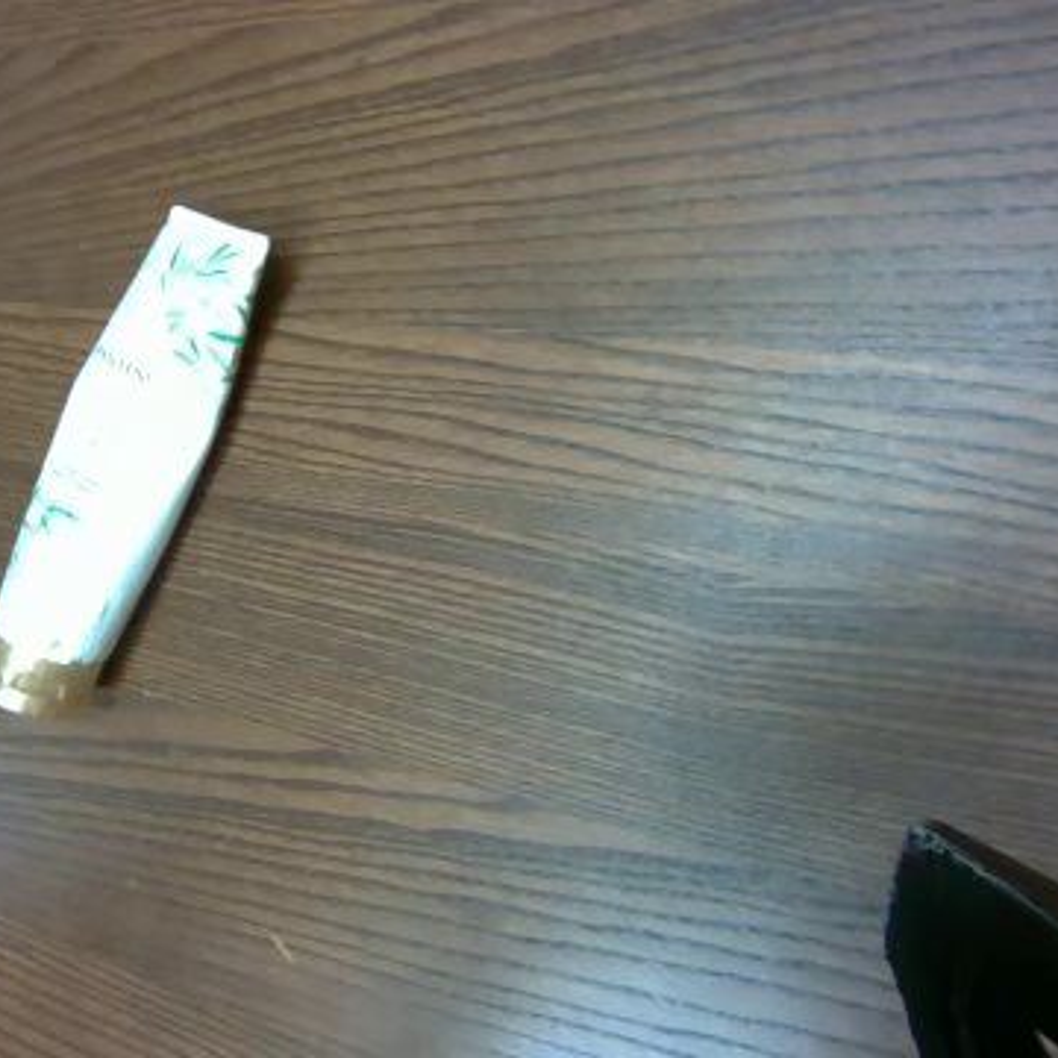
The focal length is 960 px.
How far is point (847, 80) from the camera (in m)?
0.294
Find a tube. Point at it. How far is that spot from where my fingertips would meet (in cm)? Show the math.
Where the fingertips would meet: at (421, 874), depth ≈ 9.5 cm
Tube: at (148, 398), depth ≈ 37.2 cm
Ahead = object depth - fingertip depth = 37.2 - 9.5 = 27.7 cm
Right of the fingertips ≈ -10.7 cm
Down from the fingertips ≈ -8.4 cm
Total distance = √(ahead² + right² + down²) = √(27.7² + (-10.7)² + (-8.4)²) = 30.9 cm
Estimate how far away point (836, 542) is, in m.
0.295
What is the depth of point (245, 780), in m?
0.389
